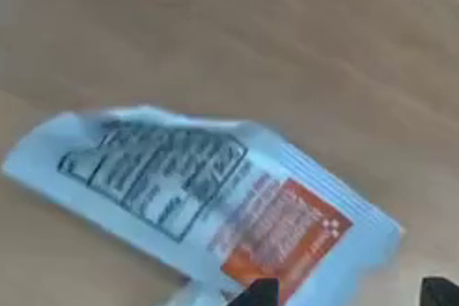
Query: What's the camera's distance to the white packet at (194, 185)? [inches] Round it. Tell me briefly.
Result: The distance from the camera to the white packet at (194, 185) is 4 in.
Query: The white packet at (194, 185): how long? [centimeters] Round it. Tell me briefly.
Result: The real-world length of the white packet at (194, 185) comes to approximately 6 cm.
